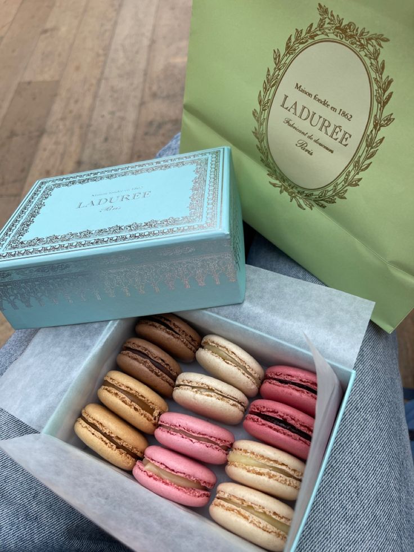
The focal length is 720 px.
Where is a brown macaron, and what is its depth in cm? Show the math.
Position in the image: (110, 436)
Edges: (81, 414), (140, 458)
Apparent span = sqrt((140 - 81)^2 + (458 - 414)^2) = 74 px
Physical span: about 4.3 cm
Distance = focal length * physical span / apparent span = 720 * 4.3 / 74 = 41.8 cm
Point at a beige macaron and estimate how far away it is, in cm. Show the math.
Position in the image: (252, 515)
Edges: (215, 496), (286, 533)
Apparent span = sqrt((286 - 215)^2 + (533 - 496)^2) = 80 px
Physical span: about 4.3 cm
Distance = focal length * physical span / apparent span = 720 * 4.3 / 80 = 38.7 cm
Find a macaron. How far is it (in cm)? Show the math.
Position in the image: (175, 476)
Edges: (136, 462), (210, 491)
Apparent span = sqrt((210 - 136)^2 + (491 - 462)^2) = 79 px
Physical span: about 4.4 cm
Distance = focal length * physical span / apparent span = 720 * 4.4 / 79 = 40.1 cm
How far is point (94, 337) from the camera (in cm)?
43.9
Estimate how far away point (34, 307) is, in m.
0.438
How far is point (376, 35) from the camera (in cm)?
36.7
